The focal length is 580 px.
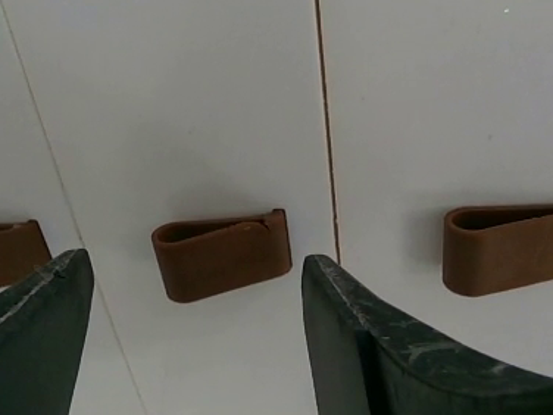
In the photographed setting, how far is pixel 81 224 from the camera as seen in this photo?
0.558 feet

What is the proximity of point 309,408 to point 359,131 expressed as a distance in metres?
0.109

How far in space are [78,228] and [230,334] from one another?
60 mm

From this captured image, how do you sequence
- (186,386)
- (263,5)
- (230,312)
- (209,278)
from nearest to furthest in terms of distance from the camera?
1. (263,5)
2. (209,278)
3. (230,312)
4. (186,386)

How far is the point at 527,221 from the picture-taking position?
0.145 m

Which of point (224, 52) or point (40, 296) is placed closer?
point (40, 296)

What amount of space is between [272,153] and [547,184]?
67 millimetres

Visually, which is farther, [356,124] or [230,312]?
[230,312]

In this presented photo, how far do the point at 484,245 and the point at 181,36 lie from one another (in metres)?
0.089

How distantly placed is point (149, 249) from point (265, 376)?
6.2 cm

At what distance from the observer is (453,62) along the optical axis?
13.3 centimetres

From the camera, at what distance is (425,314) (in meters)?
0.173

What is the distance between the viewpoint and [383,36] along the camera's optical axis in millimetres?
131

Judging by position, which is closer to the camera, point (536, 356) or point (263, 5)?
point (263, 5)

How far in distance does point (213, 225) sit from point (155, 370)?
0.072 metres

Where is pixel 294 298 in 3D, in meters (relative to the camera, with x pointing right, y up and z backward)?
(0.005, -0.027, -0.176)

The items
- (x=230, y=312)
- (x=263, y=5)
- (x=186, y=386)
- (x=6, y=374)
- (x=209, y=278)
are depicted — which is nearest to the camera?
(x=6, y=374)

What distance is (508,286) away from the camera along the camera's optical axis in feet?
0.504

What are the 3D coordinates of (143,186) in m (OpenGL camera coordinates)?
(-0.038, 0.006, -0.160)

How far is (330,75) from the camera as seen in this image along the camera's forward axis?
137mm

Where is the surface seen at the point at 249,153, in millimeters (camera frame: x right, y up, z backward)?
(-7, 14, -151)

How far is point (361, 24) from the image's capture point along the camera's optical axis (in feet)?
0.426

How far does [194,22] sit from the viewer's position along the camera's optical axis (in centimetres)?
13.3
